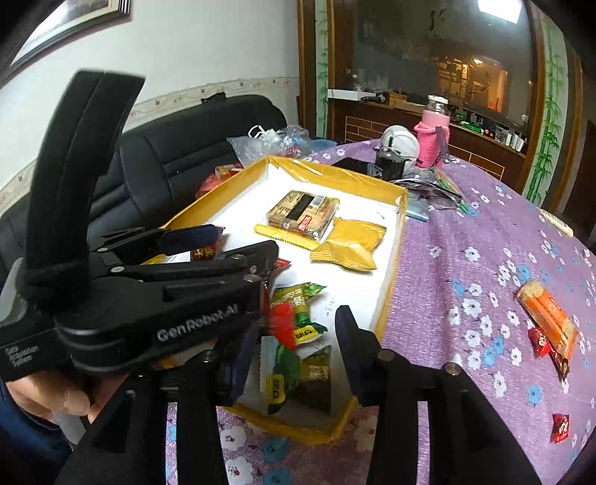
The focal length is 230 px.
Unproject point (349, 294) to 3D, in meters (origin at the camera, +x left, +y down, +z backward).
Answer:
(-0.050, 0.041, -0.211)

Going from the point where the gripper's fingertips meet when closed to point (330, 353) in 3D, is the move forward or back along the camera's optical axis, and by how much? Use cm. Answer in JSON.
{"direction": "forward", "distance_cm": 3.3}

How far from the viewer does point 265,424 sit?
0.096 metres

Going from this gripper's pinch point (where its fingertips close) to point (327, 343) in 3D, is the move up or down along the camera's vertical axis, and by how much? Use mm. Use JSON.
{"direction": "down", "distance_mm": 36}

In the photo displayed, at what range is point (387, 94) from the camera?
1.107 m

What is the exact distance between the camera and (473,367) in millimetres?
137

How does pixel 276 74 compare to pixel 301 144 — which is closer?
pixel 301 144

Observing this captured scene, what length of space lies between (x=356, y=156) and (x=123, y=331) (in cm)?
51.4

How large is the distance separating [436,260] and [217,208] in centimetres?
28.8

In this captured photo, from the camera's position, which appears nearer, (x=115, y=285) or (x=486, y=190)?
(x=115, y=285)

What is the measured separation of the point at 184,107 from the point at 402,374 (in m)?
1.475

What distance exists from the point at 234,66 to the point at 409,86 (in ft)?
3.678

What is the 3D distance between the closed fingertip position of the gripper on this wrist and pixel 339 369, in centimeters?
6.7

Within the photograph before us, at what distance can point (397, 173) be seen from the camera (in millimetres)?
367

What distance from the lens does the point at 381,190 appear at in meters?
0.310

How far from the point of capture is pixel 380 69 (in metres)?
1.048

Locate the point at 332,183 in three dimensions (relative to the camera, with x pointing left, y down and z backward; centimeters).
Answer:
(-5.4, -10.5, -33.9)

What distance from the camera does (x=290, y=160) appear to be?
0.350 m

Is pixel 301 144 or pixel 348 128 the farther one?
pixel 348 128

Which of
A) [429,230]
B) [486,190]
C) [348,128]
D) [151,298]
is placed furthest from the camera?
[348,128]

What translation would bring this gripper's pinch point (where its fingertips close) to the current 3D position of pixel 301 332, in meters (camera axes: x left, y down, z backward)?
(-0.002, 0.020, -0.025)

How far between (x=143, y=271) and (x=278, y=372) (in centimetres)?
9.8

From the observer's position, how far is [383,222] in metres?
0.297

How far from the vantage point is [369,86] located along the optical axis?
117.2cm

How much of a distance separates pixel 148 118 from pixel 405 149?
1.254m

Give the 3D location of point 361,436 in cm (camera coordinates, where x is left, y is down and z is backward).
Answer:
(-4.4, 12.6, -11.4)

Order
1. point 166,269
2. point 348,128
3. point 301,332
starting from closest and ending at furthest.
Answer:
point 166,269 → point 301,332 → point 348,128
